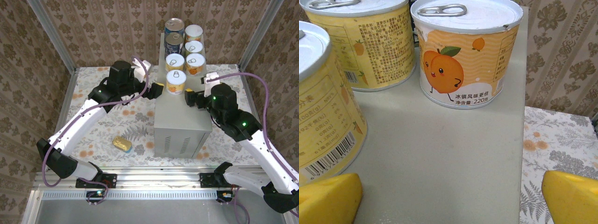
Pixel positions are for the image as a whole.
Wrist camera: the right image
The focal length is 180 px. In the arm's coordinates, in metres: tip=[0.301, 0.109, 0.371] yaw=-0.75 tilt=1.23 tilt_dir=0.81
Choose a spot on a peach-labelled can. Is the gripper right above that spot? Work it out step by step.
Peach-labelled can: pixel (464, 51)
Going straight down, the gripper lands at: (451, 188)
Error right in the image: about 0.008 m
Error up in the image: about 0.060 m
Image right, in the arm's axes = (cos(yaw), sin(yaw)) = (cos(-0.75), sin(-0.75)) = (0.732, -0.682)
Image up, in the arm's axes = (-sin(yaw), cos(yaw)) = (0.682, 0.732)
Move = error right * image right + error up * image up = 0.008 * (0.732, -0.682) + 0.060 * (0.682, 0.732) = (0.047, 0.038) m
Target = tip + move = (0.301, 0.109) + (0.047, 0.038) = (0.348, 0.147) m
Length of the move = sqrt(0.047^2 + 0.038^2) = 0.060 m
Lined up (within 0.02 m)? 0.060 >= 0.02, so no
